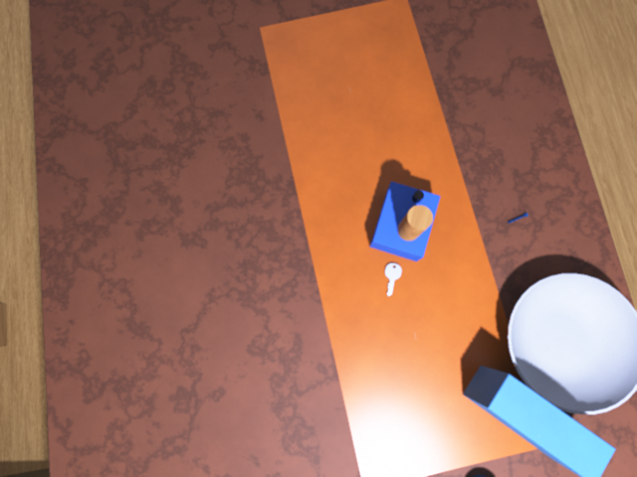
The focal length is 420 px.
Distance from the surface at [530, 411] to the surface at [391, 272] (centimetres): 20.8 centimetres
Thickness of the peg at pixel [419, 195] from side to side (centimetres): 1.2 centimetres
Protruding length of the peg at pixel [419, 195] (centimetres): 1.4 centimetres
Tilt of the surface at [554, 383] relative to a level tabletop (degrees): 33°
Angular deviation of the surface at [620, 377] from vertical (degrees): 36°
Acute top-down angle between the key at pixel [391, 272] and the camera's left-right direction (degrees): 77°
